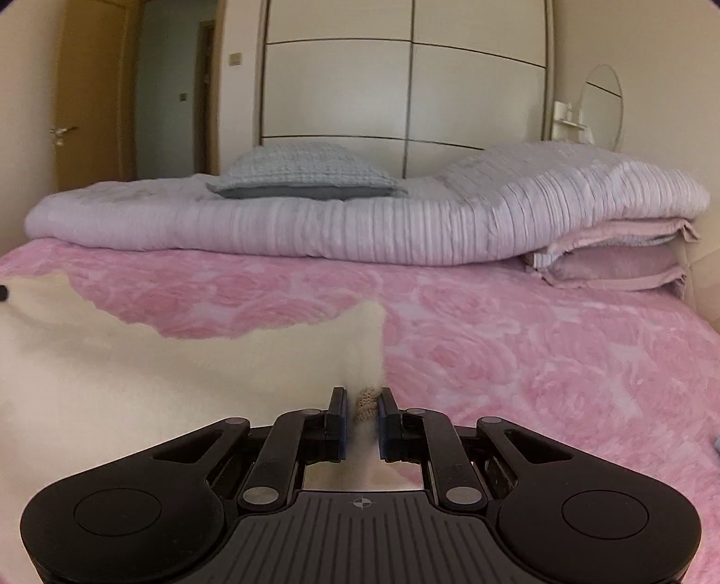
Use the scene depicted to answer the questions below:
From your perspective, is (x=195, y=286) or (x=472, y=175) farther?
(x=472, y=175)

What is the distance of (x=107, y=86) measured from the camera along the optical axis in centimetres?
137.7

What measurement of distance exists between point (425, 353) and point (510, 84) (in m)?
1.880

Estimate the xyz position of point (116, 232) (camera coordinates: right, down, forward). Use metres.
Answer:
(-0.588, -0.153, 0.679)

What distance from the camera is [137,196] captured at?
770mm

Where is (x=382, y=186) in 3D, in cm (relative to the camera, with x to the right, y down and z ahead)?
(4.8, -23.0, 72.6)

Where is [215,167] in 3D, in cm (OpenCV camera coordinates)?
(-85.3, -74.6, 182.7)

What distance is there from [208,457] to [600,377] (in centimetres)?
40.3

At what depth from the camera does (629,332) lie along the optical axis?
402mm

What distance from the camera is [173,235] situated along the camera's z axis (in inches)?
25.87

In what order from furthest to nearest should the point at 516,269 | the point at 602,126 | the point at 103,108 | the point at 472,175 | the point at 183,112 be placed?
the point at 183,112, the point at 103,108, the point at 602,126, the point at 472,175, the point at 516,269

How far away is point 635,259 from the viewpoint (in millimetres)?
540

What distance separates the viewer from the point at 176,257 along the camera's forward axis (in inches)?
24.59

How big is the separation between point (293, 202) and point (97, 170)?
1.749m

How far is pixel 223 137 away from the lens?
5.731 ft

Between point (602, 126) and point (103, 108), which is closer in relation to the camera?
point (602, 126)

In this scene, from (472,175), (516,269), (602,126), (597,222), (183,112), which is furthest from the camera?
(183,112)

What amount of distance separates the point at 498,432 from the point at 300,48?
6.860ft

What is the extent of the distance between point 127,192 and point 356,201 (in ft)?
2.434

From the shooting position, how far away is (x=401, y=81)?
1.620m

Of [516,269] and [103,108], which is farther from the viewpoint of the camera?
[103,108]

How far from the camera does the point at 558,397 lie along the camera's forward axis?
0.293 metres

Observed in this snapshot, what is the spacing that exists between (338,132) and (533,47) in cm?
127.6
